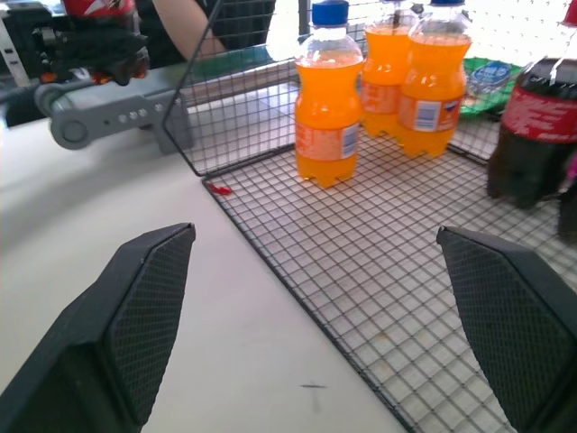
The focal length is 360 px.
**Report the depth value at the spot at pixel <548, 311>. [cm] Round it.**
6 cm or so.

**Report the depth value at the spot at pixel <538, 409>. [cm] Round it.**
6 cm or so.

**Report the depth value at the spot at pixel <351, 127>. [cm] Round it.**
32 cm or so.

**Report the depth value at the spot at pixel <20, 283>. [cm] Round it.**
29 cm or so.

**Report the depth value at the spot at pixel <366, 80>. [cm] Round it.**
39 cm or so.

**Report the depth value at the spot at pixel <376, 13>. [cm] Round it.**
37 cm or so.

